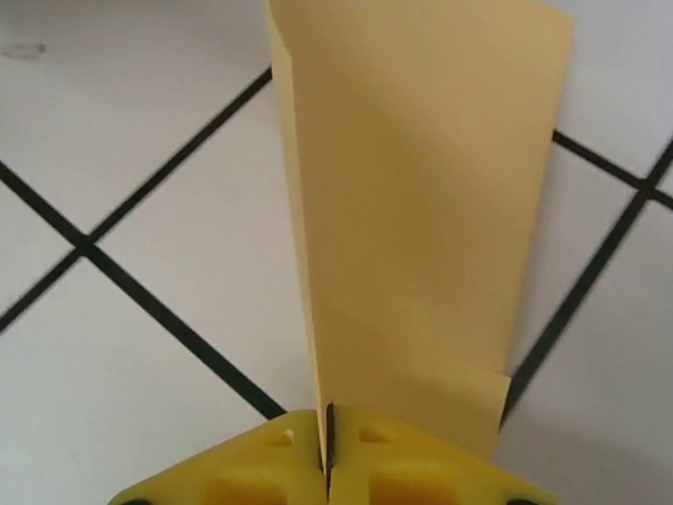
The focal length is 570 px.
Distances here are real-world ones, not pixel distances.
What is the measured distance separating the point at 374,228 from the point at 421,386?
0.126ft

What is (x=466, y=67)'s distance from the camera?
156 mm

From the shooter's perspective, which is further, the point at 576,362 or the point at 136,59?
the point at 136,59

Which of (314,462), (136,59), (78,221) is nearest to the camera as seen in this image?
(314,462)

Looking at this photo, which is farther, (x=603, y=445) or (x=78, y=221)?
(x=78, y=221)

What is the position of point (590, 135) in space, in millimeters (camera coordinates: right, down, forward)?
(67, -31, 150)

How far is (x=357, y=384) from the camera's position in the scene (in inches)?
4.85

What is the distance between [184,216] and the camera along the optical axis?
0.141 metres

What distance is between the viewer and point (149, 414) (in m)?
0.122

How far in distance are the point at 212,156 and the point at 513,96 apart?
8.3cm

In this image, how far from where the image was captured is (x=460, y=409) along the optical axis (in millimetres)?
122

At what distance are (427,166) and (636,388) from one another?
69 mm

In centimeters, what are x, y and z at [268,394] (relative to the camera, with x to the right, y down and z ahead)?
(-1.5, 3.1, 12.4)

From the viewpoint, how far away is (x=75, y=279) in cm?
13.4

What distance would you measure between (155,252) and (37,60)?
7.6 cm

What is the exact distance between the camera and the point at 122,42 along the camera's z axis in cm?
16.5

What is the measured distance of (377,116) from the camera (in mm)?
148

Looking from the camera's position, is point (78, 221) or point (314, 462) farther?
point (78, 221)

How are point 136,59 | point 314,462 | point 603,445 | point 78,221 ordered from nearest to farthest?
1. point 314,462
2. point 603,445
3. point 78,221
4. point 136,59

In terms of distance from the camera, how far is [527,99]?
0.502ft

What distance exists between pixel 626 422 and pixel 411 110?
0.089 meters

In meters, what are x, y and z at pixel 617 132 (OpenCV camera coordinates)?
(0.075, -0.032, 0.151)
